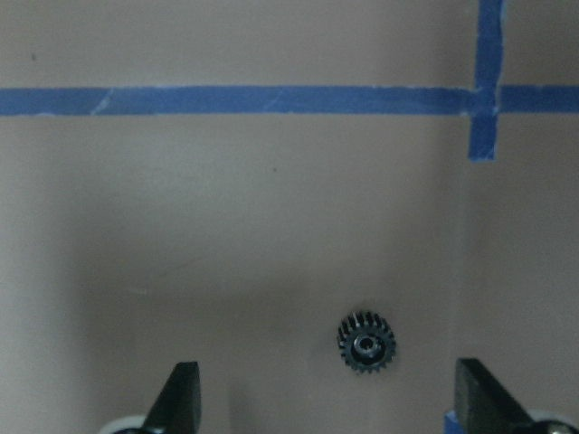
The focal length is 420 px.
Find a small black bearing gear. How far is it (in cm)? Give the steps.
Pixel: (366, 343)
Endpoints: (357, 311), (374, 369)
Span in the image = √((374 - 357)² + (369 - 311)²) = 60 px
Physical span ≈ 2.3 cm
Distance from the camera = focal length × physical span / span in the image = 420 × 2.3 / 60 = 16.1 cm
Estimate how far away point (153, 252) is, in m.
0.163
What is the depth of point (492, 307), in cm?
16.7
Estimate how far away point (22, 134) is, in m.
0.155
